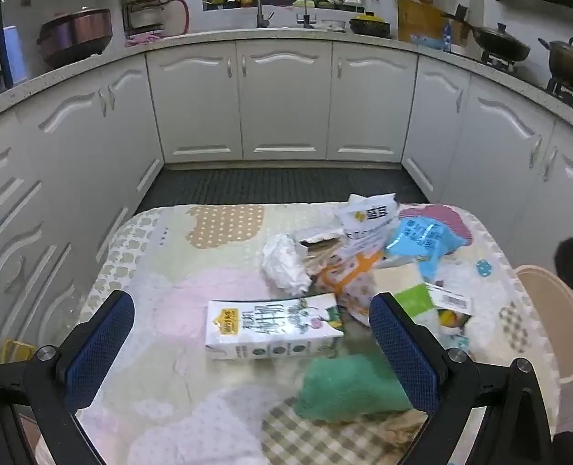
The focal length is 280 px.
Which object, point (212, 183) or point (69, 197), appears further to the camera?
point (212, 183)

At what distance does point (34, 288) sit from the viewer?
483mm

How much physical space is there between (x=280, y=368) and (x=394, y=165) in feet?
5.117

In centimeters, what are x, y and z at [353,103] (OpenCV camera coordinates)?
(36.0, -65.0, 130.7)

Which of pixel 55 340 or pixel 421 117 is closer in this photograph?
pixel 55 340

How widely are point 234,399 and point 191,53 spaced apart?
1374mm

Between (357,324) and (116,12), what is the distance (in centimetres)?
194.0

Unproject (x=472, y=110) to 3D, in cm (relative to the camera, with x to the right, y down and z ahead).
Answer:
(73.7, -44.8, 83.6)

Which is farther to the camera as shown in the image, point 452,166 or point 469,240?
point 452,166

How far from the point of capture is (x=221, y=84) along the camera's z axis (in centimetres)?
119.8

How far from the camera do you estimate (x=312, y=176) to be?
147.8cm

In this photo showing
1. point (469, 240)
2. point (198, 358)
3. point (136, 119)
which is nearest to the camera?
point (198, 358)

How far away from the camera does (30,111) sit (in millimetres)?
425

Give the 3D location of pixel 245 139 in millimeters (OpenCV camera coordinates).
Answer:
(-209, -491, 1414)

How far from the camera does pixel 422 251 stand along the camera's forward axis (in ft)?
1.045

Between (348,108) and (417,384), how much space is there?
145.5 cm

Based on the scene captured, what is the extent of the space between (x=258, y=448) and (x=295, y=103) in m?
1.388

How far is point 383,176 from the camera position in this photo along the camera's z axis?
1510 mm

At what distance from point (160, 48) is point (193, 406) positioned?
1.422 metres

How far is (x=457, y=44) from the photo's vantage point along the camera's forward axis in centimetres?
111.3

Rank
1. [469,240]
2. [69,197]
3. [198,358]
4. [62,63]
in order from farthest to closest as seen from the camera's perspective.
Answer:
1. [62,63]
2. [69,197]
3. [469,240]
4. [198,358]

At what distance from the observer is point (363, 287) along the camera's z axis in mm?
229

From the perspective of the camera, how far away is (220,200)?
1284 mm
